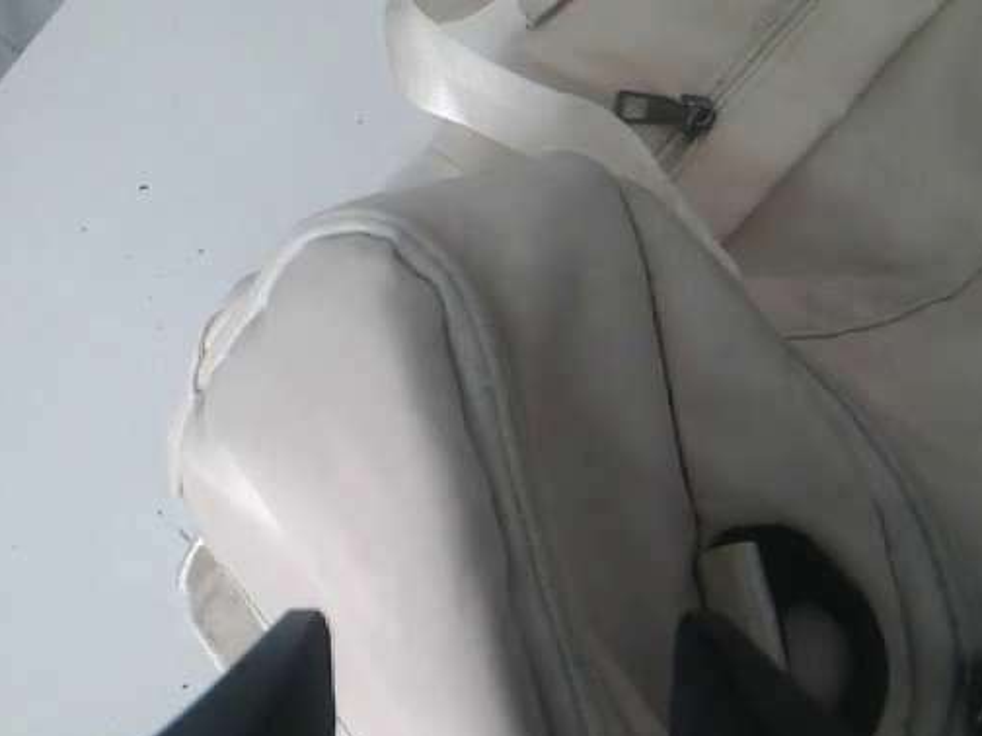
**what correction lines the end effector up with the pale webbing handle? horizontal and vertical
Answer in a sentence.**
For the TCP to aim directly at the pale webbing handle, the required in-plane correction is 1.2 cm left and 6.5 cm up.

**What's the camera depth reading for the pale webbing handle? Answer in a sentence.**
From the lens, the pale webbing handle is about 30.9 cm away.

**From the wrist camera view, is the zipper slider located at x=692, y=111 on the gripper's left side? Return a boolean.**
false

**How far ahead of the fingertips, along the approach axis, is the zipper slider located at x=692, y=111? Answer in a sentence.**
To be level with the zipper slider located at x=692, y=111, the gripper must still advance 23.2 cm.

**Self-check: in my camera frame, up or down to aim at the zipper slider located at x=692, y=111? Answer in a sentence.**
In the camera picture, the jaws need to travel toward the zipper slider located at x=692, y=111 by going up.

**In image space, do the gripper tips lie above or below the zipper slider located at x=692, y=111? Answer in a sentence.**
In the image, the gripper tips are below the zipper slider located at x=692, y=111.

